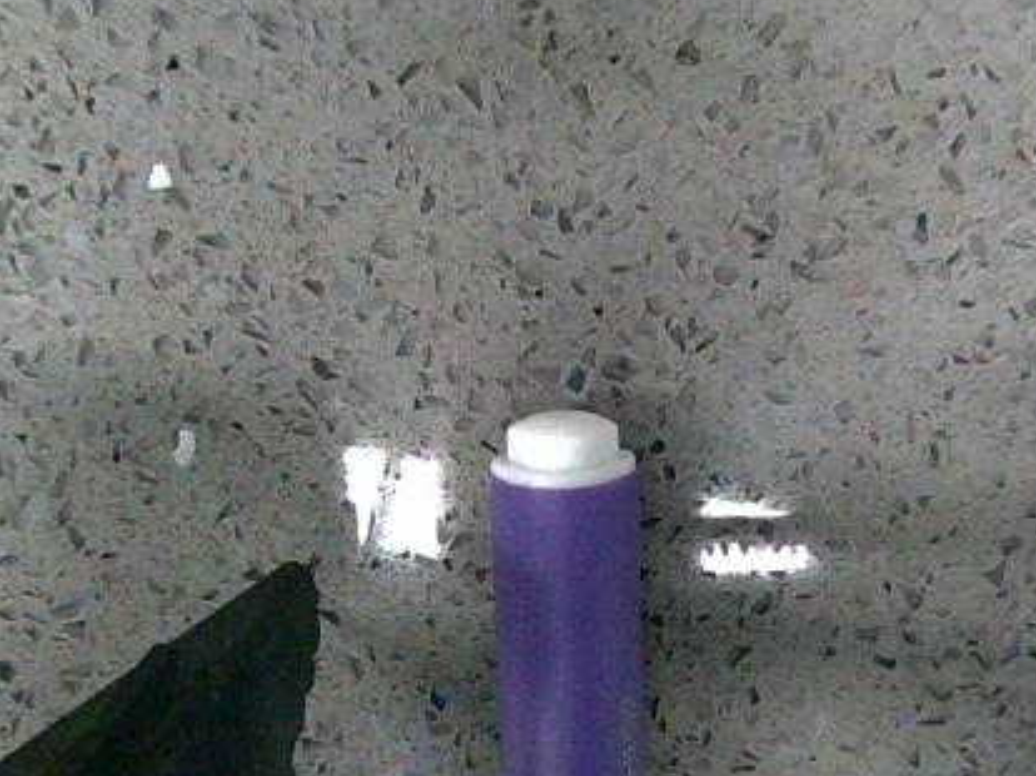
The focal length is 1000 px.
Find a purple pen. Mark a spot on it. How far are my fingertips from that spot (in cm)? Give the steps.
Where the fingertips would meet: at (722, 604), depth ≈ 10.2 cm
Purple pen: at (566, 491), depth ≈ 10.1 cm
Ahead = object depth - fingertip depth = 10.1 - 10.2 = -0.1 cm
Right of the fingertips ≈ -1.6 cm
Down from the fingertips ≈ -1.2 cm
Distance = √(ahead² + right² + down²) = √((-0.1)² + (-1.6)² + (-1.2)²) = 2.0 cm
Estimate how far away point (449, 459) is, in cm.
11.4
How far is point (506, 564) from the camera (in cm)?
10.5
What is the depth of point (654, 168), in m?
0.112
